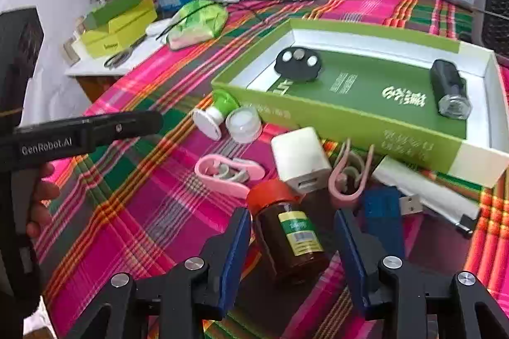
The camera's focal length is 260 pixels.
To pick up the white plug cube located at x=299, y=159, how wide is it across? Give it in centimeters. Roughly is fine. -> 3 centimeters
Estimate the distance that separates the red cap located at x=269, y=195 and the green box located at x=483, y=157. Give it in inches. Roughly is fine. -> 5 inches
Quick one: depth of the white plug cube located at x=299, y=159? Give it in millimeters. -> 160 millimeters
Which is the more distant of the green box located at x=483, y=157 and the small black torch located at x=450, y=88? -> The small black torch
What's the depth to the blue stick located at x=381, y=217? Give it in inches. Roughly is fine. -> 5 inches
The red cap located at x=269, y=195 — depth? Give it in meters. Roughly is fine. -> 0.14 meters
